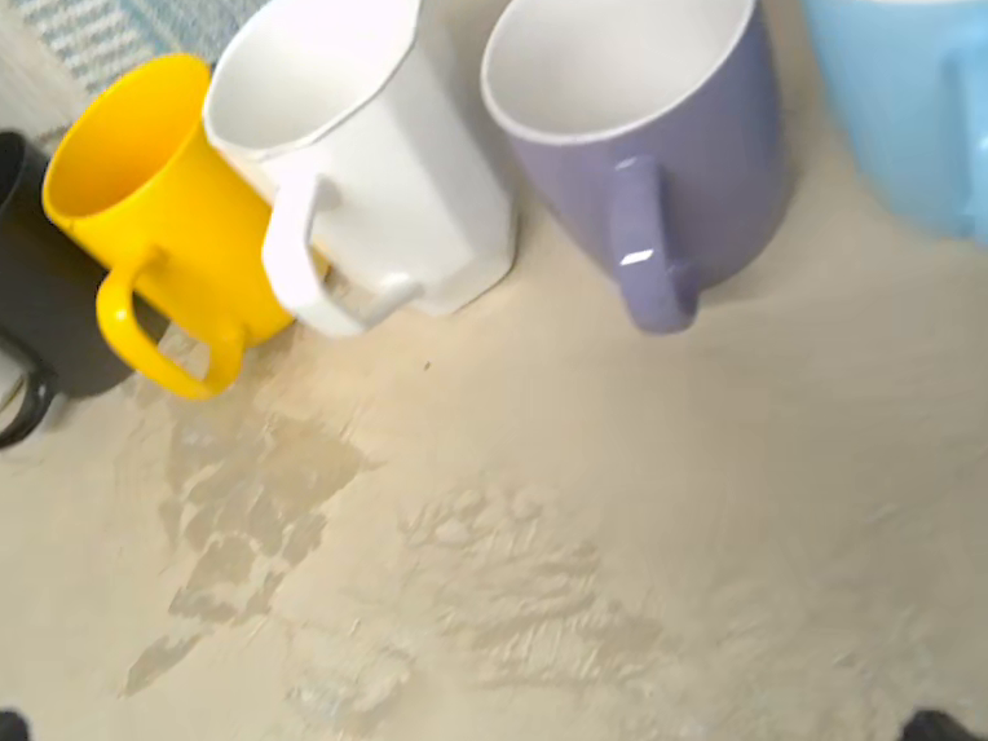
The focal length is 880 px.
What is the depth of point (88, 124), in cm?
36.5
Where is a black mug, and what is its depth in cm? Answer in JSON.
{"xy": [0, 272], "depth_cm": 36.5}
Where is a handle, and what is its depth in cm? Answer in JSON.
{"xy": [655, 277], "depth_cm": 23.5}
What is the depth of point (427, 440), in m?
0.32
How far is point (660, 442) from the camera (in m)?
0.28
